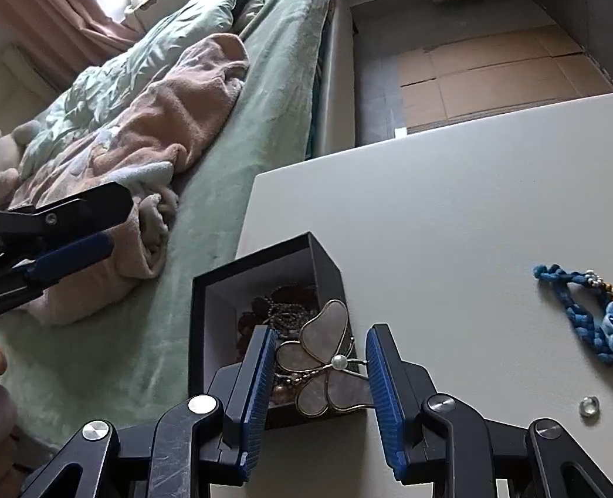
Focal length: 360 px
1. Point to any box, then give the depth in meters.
(x=266, y=287), 0.282 meters
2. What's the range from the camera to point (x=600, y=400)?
0.146 meters
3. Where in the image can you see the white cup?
I can't see the white cup here.
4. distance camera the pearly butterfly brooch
0.131 meters
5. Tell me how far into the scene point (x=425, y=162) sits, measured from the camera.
0.304 meters
